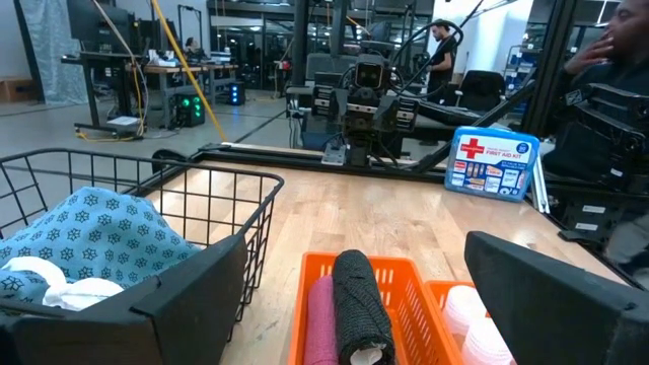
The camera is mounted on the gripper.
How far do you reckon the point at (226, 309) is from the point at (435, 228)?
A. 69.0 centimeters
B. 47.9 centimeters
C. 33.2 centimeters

B

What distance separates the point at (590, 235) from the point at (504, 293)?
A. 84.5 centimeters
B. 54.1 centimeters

A

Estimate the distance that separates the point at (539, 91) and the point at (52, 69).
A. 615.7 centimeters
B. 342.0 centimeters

A

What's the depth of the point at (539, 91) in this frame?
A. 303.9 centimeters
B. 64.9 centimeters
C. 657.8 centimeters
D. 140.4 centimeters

B

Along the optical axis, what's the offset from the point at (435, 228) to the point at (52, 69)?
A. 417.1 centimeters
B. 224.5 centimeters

A

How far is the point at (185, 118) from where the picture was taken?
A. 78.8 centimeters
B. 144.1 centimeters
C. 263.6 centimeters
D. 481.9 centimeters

D

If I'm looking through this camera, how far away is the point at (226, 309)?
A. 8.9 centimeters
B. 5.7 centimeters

A

